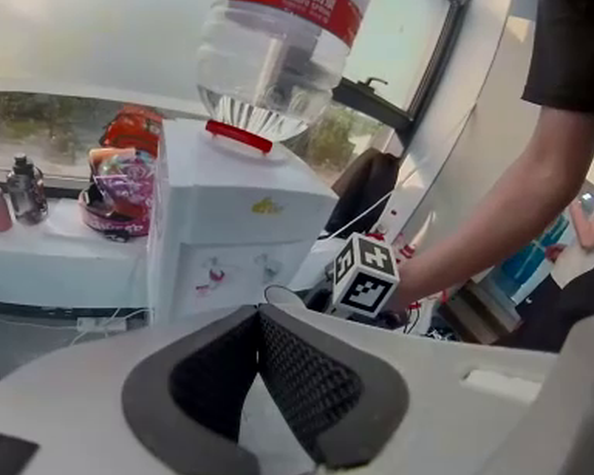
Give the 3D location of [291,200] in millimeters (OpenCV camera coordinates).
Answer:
(-8, -58, 366)

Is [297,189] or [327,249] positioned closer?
[297,189]

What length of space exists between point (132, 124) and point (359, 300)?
772mm

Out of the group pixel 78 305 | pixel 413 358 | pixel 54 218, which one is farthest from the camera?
pixel 78 305

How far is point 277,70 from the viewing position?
258 mm

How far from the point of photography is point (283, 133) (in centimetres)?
35.0

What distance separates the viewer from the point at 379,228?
137.7 centimetres

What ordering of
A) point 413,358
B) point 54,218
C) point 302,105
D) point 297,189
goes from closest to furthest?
point 413,358
point 302,105
point 297,189
point 54,218

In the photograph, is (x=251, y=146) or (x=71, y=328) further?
(x=71, y=328)

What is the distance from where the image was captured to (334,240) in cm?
122.7

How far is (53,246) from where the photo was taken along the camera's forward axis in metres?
0.490

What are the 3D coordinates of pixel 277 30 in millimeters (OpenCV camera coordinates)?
(-15, -257, 220)

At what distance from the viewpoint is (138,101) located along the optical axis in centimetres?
59.9

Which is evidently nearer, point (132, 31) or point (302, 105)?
point (302, 105)

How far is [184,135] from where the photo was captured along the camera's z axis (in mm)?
353

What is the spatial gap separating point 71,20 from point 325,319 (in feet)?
3.210

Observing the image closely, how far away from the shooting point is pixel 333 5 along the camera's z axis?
20.9 cm

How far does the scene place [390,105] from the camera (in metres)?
1.120

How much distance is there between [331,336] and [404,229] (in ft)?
4.877

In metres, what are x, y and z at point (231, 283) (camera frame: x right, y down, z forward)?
(-0.138, 0.103, 0.495)

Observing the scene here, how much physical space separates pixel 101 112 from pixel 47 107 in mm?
218

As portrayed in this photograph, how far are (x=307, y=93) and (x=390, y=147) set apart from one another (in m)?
1.327

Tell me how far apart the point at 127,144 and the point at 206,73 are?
0.487 meters
